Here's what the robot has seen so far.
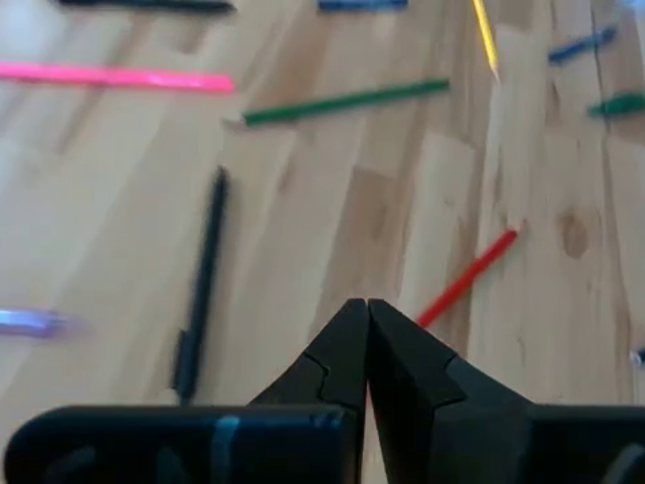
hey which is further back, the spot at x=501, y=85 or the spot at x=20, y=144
Ranking the spot at x=501, y=85 and the spot at x=20, y=144 by depth, the farther comes out as the spot at x=501, y=85.
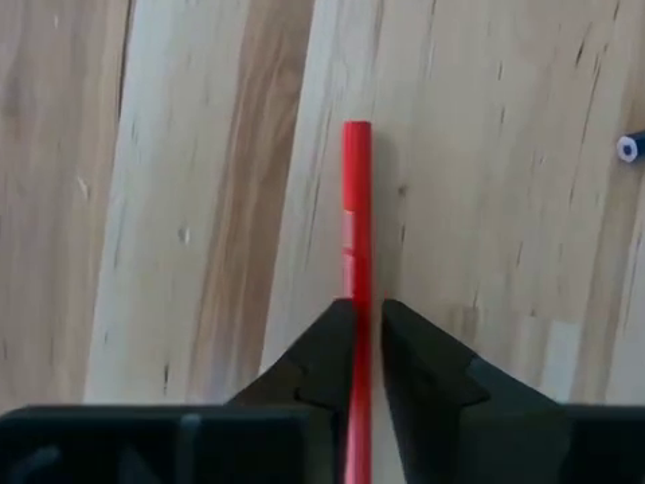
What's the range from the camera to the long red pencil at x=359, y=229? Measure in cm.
Looking through the camera, the long red pencil at x=359, y=229 is about 10.7 cm away.
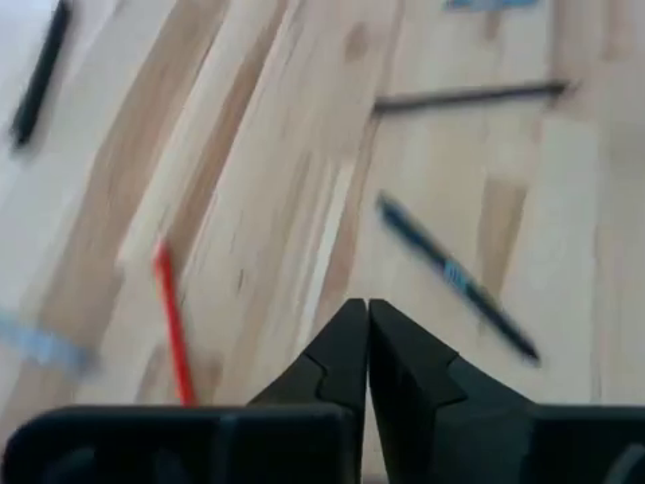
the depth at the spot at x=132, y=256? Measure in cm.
The image puts the spot at x=132, y=256 at a depth of 27.7 cm.
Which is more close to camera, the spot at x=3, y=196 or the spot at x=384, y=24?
Of the spot at x=3, y=196 and the spot at x=384, y=24, nearest the camera position is the spot at x=3, y=196.
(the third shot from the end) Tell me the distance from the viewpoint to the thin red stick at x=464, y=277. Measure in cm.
The thin red stick at x=464, y=277 has a depth from the camera of 25.9 cm.
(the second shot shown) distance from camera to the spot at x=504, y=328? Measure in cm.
By my estimate, the spot at x=504, y=328 is 11.5 cm from the camera.
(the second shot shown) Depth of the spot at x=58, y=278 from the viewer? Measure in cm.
From the lens, the spot at x=58, y=278 is about 10.9 cm away.
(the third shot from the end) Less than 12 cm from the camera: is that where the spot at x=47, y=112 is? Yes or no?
No.
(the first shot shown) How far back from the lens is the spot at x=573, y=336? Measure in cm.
The camera depth at the spot at x=573, y=336 is 24.9 cm.
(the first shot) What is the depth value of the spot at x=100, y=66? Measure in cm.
From where the picture was taken, the spot at x=100, y=66 is about 31.4 cm away.
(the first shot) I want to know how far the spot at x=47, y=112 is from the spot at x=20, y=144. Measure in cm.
The actual distance between the spot at x=47, y=112 and the spot at x=20, y=144 is close to 2.9 cm.
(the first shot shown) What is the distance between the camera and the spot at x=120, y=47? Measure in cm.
The distance from the camera to the spot at x=120, y=47 is 32.4 cm.
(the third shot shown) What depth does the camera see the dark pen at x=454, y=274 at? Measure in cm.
The camera's distance to the dark pen at x=454, y=274 comes out to 28.1 cm.
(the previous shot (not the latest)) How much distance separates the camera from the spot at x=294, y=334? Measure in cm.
The spot at x=294, y=334 appears at a camera distance of 11.2 cm.
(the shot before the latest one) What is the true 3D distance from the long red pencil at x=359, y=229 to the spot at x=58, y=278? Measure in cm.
The segment joining the long red pencil at x=359, y=229 and the spot at x=58, y=278 has a length of 7.6 cm.
